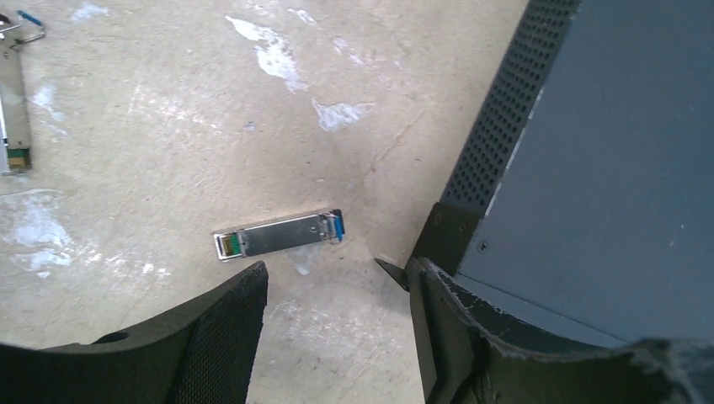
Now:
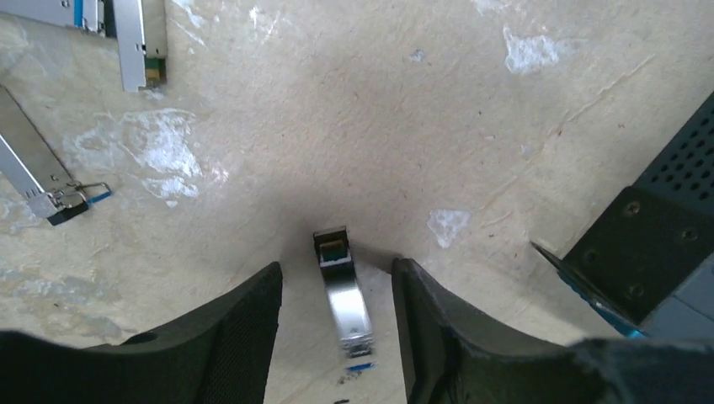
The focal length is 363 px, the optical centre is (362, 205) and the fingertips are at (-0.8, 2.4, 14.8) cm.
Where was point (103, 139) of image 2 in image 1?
out of view
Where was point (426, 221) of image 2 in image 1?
[284, 254]
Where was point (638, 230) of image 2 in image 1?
[441, 232]
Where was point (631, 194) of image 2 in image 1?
[437, 208]
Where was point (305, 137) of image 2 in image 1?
[167, 199]
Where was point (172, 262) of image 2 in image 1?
[47, 332]
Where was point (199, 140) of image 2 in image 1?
[68, 213]
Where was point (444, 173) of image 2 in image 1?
[291, 213]
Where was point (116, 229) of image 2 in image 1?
out of view
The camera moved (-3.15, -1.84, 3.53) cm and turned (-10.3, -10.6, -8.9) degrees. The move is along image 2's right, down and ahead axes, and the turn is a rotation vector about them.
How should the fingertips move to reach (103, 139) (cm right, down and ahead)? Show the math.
Same point in image 1: out of view, so can't triangulate
Estimated depth ≈ 12.9 cm
Right of the camera = (x − centre x) × depth / focal length = (103 − 362) × 12.9 / 363 = -9.2 cm
Down from the camera = (y − centre y) × depth / focal length = (139 − 205) × 12.9 / 363 = -2.3 cm
From the fingertips = (right, down, depth) − fingertips = (-9.2, -2.3, 12.9) − (-0.8, 2.4, 14.8) = (-8.4, -4.7, -1.9) cm
If I closed now, would that point be between the fingertips? no
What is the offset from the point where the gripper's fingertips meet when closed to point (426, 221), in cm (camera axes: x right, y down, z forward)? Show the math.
Same point in image 1: (284, 254)
Lens distortion: small
Corrected for the turn = (284, 254) rotated by (10.3, 10.6, 8.9) degrees = (351, 181)
Disparity in x = 351 − 426 = -75 px
Pixels from centre = 351 − 362 = -11 px
Depth = (focal length × move right − pixels from centre × move ahead) / disparity = (363 × (-3.15) − (-11) × 3.53) / (-75) = (-1143.45 − (-38.83)) / (-75) = -1104.62 / (-75) = 14.7 cm
Right of the camera = (x − centre x) × depth / focal length = (426 − 362) × 14.7 / 363 = 2.6 cm
Down from the camera = (y − centre y) × depth / focal length = (221 − 205) × 14.7 / 363 = 0.6 cm
From the fingertips = (right, down, depth) − fingertips = (2.6, 0.6, 14.7) − (-0.8, 2.4, 14.8) = (3.4, -1.8, -0.1) cm
If I closed now, would that point be between the fingertips? maybe
